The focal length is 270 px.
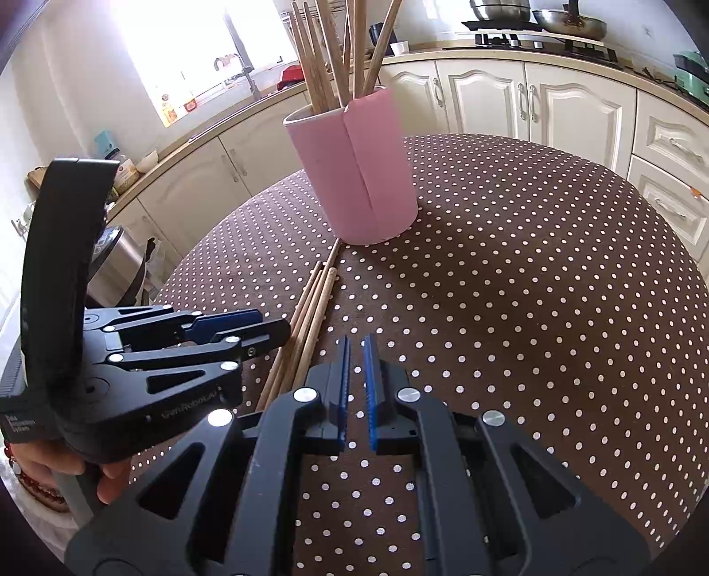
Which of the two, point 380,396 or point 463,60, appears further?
point 463,60

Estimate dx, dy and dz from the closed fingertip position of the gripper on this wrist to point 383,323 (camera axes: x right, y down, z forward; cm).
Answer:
(1.5, -0.6, 3.4)

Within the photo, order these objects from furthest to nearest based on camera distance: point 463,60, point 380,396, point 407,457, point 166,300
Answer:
1. point 463,60
2. point 166,300
3. point 407,457
4. point 380,396

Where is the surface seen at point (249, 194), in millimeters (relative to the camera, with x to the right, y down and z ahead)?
(-479, -352, 1123)

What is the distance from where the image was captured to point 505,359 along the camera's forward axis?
0.404ft

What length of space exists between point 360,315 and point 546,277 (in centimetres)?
12.5

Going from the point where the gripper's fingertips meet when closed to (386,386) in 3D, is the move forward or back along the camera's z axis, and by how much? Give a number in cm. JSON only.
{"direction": "back", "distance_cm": 4.3}

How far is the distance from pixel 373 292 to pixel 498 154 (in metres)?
0.219

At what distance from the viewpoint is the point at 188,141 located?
3.676 ft

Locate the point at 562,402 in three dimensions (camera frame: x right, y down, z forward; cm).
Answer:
(10.2, 6.4, 9.5)

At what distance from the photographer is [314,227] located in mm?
258

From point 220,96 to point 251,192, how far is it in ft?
2.579

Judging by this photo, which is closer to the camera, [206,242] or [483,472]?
[483,472]

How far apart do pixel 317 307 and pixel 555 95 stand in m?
0.978

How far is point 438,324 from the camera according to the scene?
0.151 m

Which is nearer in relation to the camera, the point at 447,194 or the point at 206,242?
the point at 447,194

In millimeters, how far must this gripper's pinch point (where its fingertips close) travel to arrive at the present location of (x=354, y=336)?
34

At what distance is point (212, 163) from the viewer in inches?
37.69

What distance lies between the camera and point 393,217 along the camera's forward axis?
0.203m

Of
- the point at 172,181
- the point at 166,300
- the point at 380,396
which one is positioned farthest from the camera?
the point at 172,181

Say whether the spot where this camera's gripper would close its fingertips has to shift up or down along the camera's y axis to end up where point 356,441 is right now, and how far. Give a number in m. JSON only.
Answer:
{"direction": "down", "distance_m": 0.048}

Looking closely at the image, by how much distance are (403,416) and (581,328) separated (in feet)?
0.401

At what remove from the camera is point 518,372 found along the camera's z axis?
0.116 meters

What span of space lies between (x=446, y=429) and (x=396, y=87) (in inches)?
57.43

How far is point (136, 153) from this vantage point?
1.064 m

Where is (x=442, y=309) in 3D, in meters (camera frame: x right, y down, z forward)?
(0.051, 0.022, 0.157)

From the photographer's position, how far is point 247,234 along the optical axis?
0.294 m
